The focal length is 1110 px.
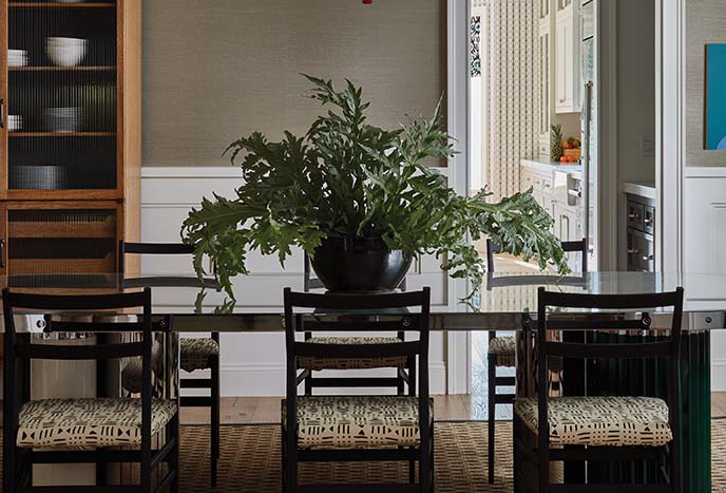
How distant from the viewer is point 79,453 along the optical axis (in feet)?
10.4

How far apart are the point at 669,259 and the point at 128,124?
2695 mm

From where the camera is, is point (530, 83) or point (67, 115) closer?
point (67, 115)

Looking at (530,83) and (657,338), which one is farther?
(530,83)

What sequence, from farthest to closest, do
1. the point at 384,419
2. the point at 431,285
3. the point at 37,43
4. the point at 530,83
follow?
1. the point at 530,83
2. the point at 37,43
3. the point at 431,285
4. the point at 384,419

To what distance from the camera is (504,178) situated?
38.8 feet

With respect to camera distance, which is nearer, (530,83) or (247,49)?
(247,49)

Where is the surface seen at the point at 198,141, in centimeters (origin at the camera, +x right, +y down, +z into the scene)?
(-80, -51, 541)

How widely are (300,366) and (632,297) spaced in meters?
1.26

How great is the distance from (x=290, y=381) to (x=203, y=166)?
2.61m

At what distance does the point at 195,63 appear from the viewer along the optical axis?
5.38m

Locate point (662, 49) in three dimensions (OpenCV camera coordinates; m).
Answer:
(1.47, -0.97, 5.42)

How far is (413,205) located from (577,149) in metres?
6.65

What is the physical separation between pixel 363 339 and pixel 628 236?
313 centimetres

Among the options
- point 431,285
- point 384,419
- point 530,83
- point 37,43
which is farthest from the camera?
point 530,83

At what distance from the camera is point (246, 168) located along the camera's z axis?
3.39 metres

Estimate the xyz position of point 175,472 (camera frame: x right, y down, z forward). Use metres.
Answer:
(-0.54, 0.65, 3.27)

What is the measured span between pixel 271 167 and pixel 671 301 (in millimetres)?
1249

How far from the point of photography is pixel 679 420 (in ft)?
9.92

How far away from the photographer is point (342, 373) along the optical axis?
5317 mm

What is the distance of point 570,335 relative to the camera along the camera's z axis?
3504mm

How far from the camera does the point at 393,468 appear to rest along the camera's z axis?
4.12m

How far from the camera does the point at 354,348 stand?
291 cm
